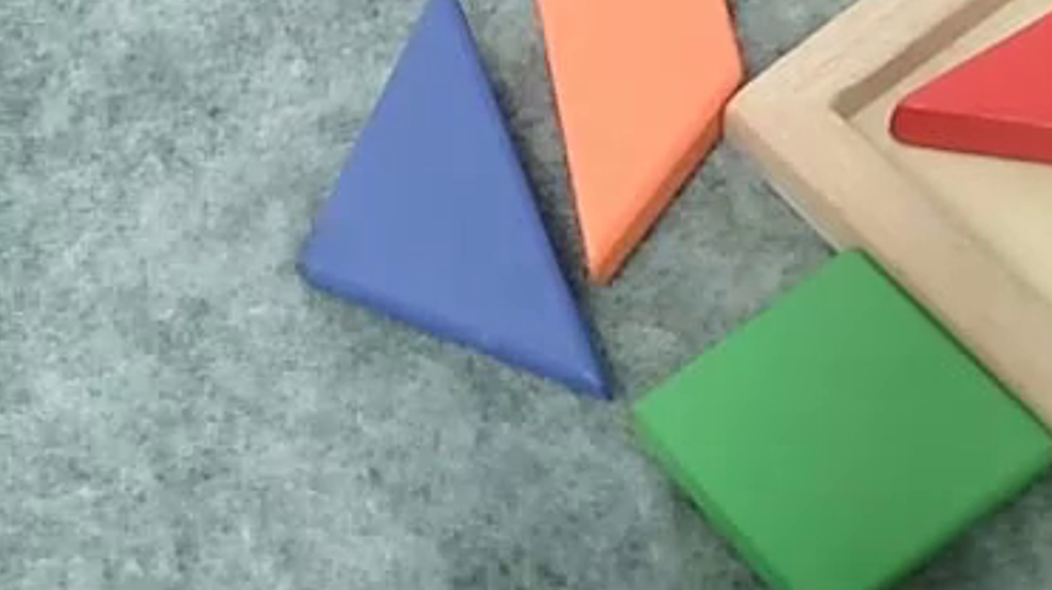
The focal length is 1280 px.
### Seen from the camera, does reaching the green square from its right put the hand between the purple triangle and the green square?
no

### If the green square slid into the purple triangle, which way would the purple triangle get knocked from the camera's view, right or left?
left

### Trimming the image upward from its lower edge, which of the purple triangle or the green square is the last to be trimmed off?
the purple triangle

